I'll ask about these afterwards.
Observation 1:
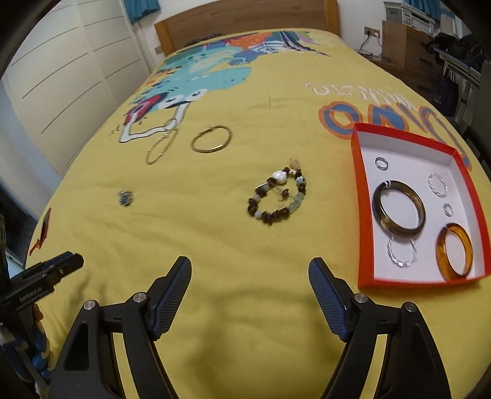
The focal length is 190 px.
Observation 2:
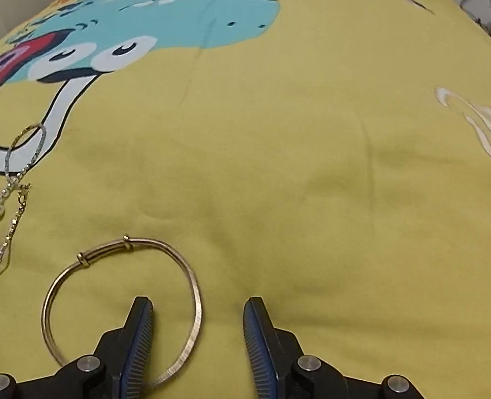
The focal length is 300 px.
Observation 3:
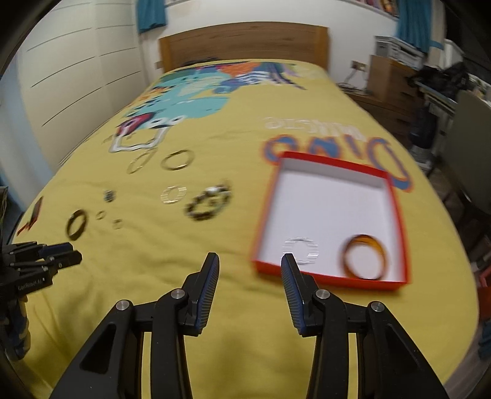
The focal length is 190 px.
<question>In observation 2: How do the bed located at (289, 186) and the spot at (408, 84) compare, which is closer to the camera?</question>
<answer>bed located at (289, 186)</answer>
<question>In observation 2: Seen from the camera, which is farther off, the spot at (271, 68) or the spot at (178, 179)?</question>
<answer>spot at (271, 68)</answer>
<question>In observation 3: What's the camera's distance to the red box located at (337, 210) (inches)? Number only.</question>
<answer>10.8</answer>
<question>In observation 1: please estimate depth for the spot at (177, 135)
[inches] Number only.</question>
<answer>13.0</answer>
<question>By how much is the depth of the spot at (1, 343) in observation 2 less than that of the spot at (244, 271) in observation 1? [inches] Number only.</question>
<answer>3.1</answer>
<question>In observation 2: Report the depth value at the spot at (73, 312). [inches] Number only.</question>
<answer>4.1</answer>
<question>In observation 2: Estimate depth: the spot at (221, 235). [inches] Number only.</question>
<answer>4.9</answer>
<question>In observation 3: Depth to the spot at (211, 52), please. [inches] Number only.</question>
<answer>49.2</answer>
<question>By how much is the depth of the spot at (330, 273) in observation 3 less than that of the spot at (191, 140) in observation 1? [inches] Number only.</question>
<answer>3.5</answer>
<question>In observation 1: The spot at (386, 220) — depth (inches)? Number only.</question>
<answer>6.4</answer>
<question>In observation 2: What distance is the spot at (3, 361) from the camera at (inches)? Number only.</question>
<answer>3.4</answer>
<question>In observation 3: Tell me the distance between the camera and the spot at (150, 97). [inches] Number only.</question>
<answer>35.6</answer>
